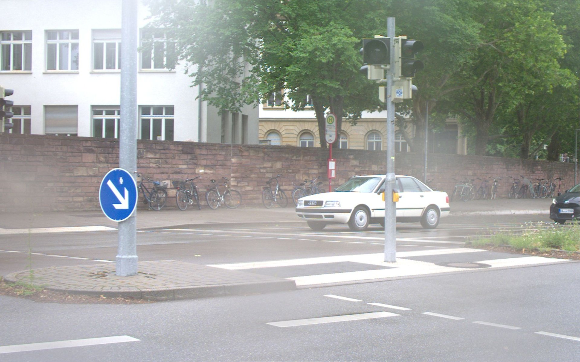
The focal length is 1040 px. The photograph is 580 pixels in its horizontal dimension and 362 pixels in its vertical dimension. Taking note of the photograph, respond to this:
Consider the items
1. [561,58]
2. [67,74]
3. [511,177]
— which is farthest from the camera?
[511,177]

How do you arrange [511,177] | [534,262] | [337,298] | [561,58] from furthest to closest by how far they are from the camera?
[511,177] > [561,58] > [534,262] > [337,298]

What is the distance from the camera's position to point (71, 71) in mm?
47902

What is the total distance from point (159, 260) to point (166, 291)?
2816 millimetres

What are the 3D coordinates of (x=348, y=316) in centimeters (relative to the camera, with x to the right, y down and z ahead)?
(60, 138, 1031)

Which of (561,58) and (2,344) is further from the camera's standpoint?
(561,58)

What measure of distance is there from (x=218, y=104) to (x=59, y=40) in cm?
824

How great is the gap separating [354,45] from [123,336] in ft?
87.2

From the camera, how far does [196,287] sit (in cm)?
1085

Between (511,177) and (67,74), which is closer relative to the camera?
(67,74)

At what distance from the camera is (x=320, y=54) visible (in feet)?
115

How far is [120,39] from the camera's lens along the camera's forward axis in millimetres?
47689

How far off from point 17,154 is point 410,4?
62.0 feet

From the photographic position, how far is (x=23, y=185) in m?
29.3

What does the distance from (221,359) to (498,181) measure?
46.8 metres

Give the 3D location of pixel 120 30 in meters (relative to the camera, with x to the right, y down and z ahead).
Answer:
(-7.70, -6.73, 47.62)

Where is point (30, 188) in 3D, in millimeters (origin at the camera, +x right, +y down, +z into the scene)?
(-7356, 324, 29589)

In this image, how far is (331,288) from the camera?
11947 millimetres

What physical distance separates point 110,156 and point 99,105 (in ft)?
54.2

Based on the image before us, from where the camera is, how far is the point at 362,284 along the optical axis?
484 inches

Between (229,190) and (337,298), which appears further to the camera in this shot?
(229,190)

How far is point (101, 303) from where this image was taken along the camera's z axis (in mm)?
10200

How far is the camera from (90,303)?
10.8 m
